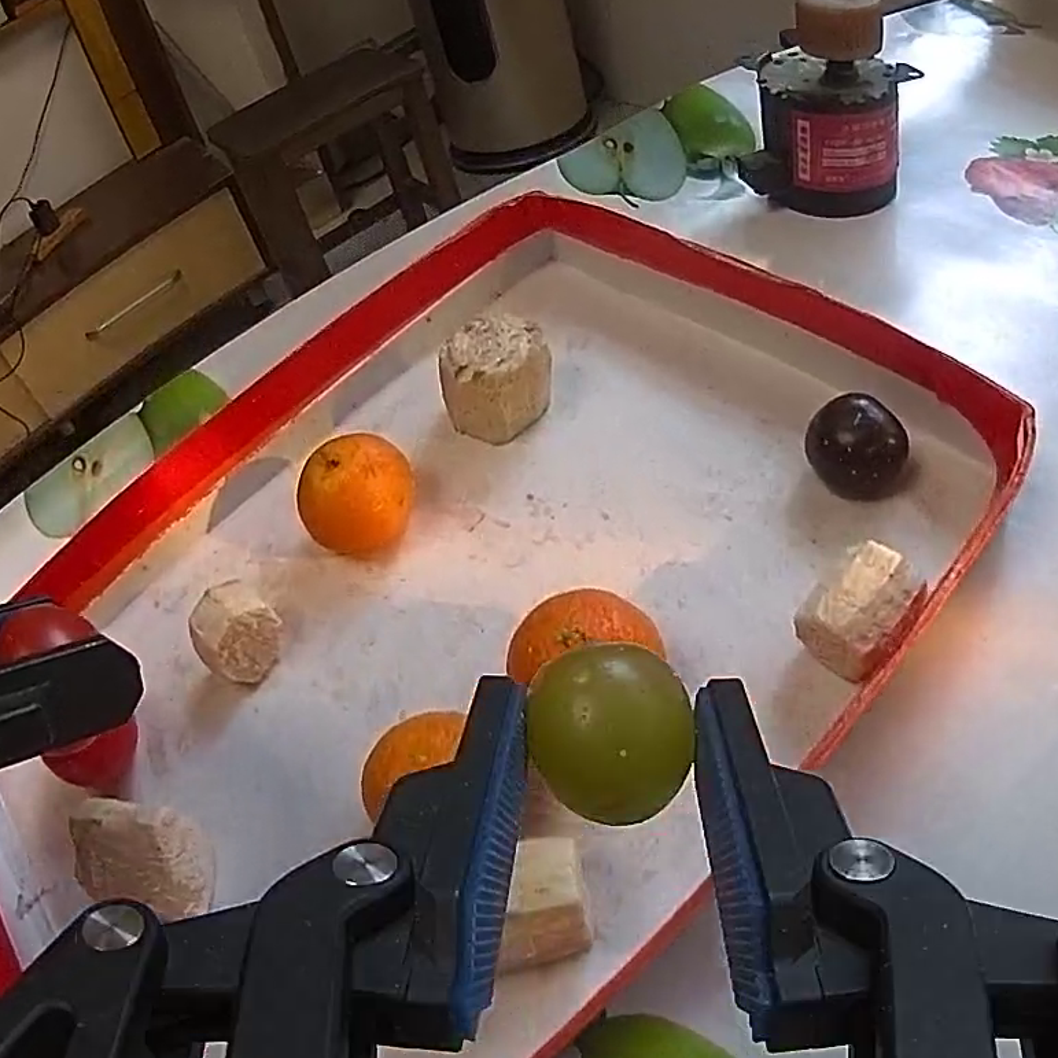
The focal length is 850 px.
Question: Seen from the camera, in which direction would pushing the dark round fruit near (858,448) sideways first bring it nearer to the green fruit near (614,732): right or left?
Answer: left

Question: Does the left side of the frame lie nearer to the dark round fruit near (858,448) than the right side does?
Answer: no

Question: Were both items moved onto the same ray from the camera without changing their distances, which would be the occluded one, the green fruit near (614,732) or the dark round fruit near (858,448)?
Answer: the dark round fruit

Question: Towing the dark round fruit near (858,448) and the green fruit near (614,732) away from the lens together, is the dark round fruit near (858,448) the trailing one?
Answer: no

